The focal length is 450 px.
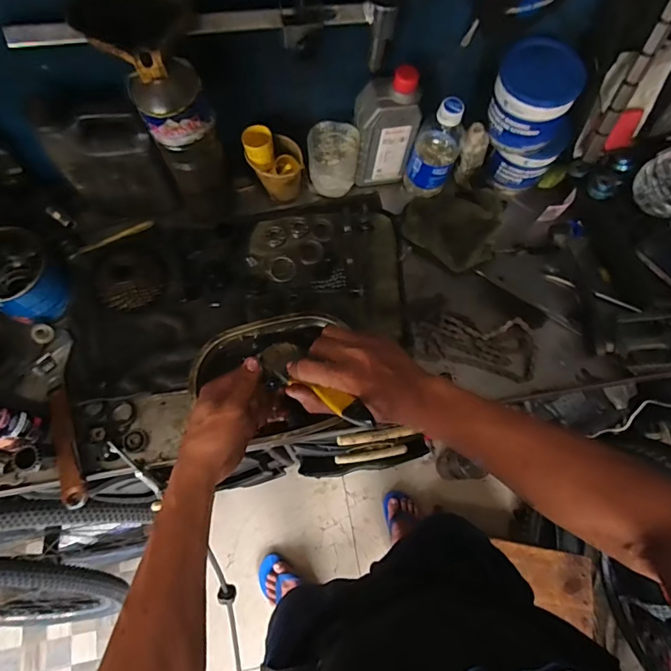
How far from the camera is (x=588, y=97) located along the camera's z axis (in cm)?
60.4

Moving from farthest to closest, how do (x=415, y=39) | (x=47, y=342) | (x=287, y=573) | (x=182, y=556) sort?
(x=287, y=573) → (x=47, y=342) → (x=415, y=39) → (x=182, y=556)

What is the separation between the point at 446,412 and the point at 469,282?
0.29m

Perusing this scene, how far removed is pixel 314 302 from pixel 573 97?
0.41 meters

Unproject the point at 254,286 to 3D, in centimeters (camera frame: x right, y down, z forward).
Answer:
(-11.6, -7.0, 64.1)

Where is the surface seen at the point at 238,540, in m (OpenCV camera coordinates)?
(-0.279, 0.593, 1.302)

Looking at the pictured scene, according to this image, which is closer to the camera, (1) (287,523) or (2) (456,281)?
(2) (456,281)

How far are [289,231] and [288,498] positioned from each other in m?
0.93

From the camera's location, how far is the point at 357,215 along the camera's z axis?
668 mm

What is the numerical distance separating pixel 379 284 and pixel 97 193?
407mm

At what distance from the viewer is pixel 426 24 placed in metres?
0.53

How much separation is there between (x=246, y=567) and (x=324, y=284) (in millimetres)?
1006

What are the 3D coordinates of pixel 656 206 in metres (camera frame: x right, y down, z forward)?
(0.453, -0.182, 0.636)

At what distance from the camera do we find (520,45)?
54.8cm

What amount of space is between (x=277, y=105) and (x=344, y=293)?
257 mm

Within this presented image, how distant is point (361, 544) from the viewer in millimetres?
1317

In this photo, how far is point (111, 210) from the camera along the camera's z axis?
2.200 feet

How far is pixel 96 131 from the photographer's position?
521 mm

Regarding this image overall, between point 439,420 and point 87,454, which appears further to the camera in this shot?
point 87,454

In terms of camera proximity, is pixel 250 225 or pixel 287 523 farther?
pixel 287 523

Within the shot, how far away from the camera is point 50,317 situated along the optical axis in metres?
0.61

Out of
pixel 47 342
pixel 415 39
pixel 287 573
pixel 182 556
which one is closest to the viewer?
pixel 182 556

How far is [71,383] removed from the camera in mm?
587
